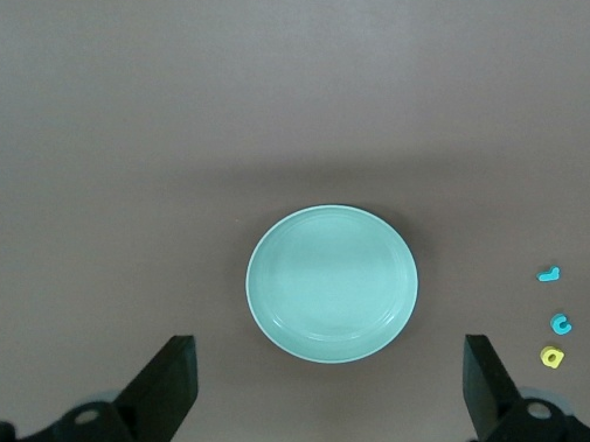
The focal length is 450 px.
Where is the green plate @ (331, 273) left-right relative to the gripper fingers, and how far? left 2.5 cm
What's the along-axis gap between the gripper tips and the green plate @ (331, 273)? 37.2 cm
